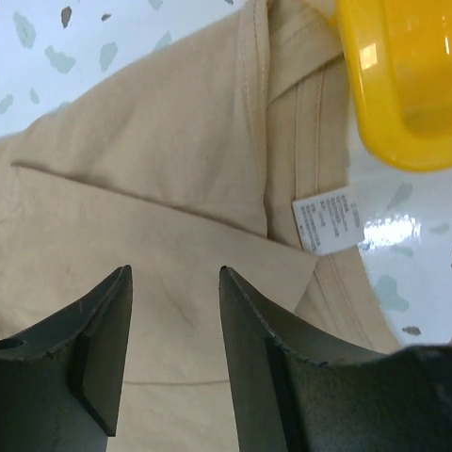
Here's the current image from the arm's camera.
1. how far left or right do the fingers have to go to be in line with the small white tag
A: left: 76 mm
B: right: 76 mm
B: right: 76 mm
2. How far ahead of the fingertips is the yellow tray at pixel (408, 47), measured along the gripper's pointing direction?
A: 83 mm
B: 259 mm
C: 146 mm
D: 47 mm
A: 83 mm
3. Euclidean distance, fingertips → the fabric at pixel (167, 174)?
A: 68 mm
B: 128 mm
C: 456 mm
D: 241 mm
A: 68 mm
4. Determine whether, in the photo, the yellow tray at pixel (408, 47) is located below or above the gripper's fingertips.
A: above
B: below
A: above
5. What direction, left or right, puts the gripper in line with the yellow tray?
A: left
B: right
B: right
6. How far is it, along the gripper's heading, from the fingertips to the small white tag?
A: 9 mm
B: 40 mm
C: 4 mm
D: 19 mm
B: 40 mm
